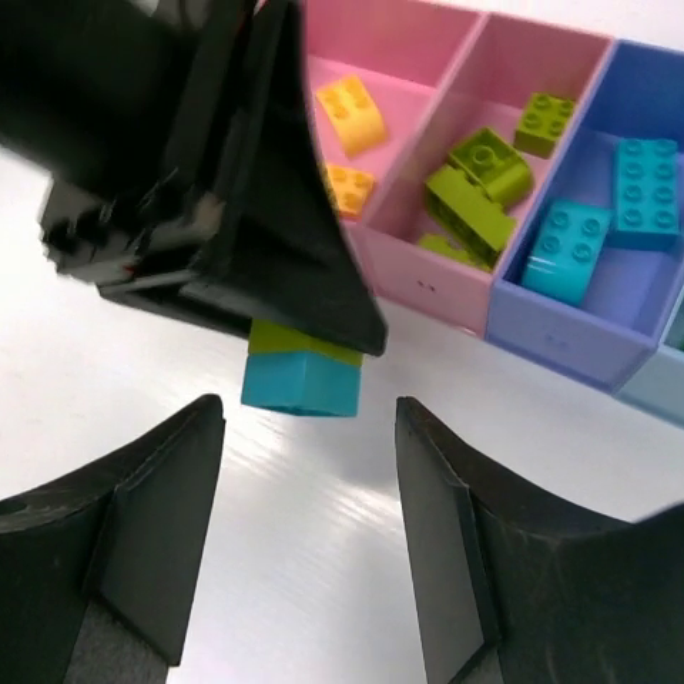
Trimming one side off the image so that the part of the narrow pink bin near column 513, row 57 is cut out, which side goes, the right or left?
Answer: right
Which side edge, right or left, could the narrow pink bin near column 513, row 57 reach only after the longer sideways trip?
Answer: left
